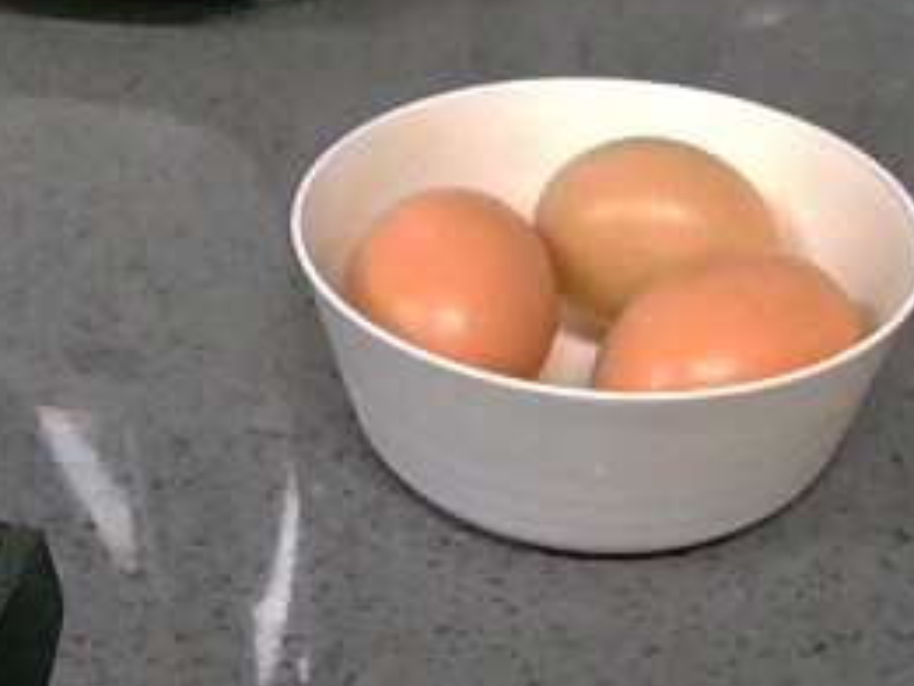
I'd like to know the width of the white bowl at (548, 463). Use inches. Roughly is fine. 4 in
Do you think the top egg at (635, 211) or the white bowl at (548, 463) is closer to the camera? The white bowl
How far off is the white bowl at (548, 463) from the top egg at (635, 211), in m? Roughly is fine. 0.07 m
